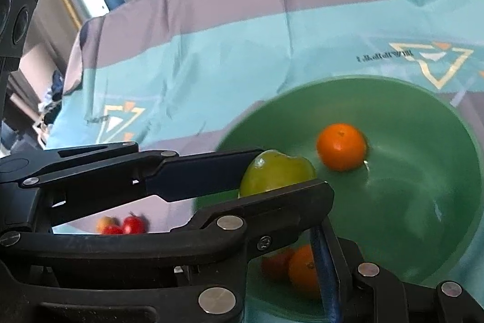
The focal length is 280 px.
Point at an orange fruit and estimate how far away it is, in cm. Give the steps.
Location: (341, 145)
Edges: (316, 147), (366, 147)
Span in pixels = 366 - 316 = 50 px
Physical span: about 4.7 cm
Distance from the camera = focal length * physical span / span in pixels = 280 * 4.7 / 50 = 26.3 cm
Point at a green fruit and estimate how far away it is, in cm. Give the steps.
Location: (273, 169)
Edges: (242, 177), (307, 160)
Span in pixels = sqrt((307 - 242)^2 + (177 - 160)^2) = 67 px
Physical span: about 2.8 cm
Distance from the camera = focal length * physical span / span in pixels = 280 * 2.8 / 67 = 11.7 cm
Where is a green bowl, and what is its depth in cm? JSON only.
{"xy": [412, 205], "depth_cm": 21.1}
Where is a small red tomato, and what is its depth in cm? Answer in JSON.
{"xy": [133, 225], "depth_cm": 27.6}
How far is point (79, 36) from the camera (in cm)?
55.6
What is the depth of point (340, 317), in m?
0.063
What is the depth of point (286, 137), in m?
0.272
